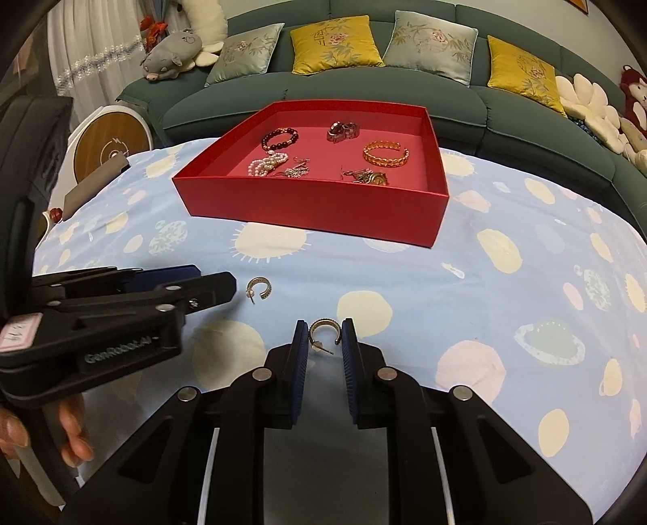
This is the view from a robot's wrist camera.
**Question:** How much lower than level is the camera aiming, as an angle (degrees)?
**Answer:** 51°

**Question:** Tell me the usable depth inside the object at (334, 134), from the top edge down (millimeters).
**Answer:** 48 mm

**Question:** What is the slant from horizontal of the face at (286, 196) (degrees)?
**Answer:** 89°

